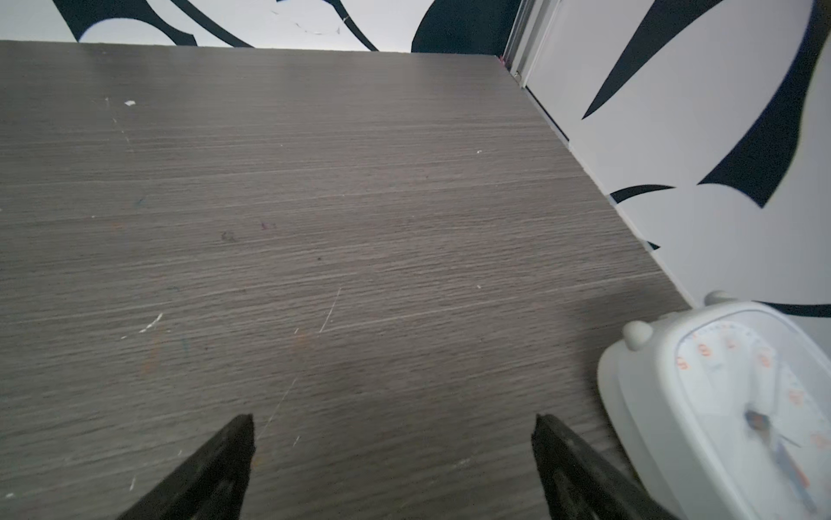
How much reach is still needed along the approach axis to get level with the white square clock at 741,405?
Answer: 0.020 meters.
